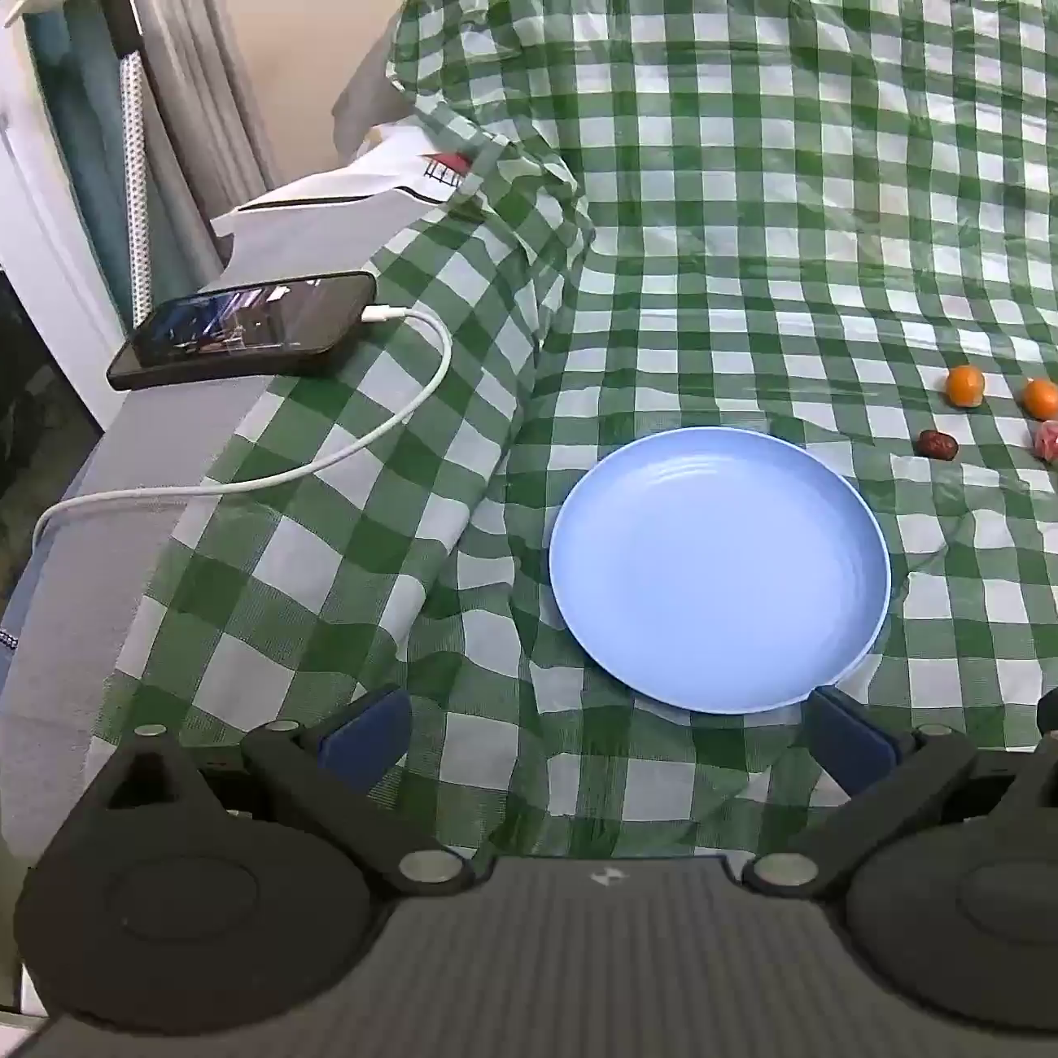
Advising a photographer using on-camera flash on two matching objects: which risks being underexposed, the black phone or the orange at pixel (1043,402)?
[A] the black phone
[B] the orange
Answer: B
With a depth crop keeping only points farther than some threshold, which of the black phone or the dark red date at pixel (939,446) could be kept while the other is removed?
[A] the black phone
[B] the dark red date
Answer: B
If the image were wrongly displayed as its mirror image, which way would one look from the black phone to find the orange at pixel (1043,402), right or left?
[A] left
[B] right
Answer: A
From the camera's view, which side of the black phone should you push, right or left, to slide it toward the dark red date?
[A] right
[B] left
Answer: B
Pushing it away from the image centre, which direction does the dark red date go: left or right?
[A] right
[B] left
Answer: A
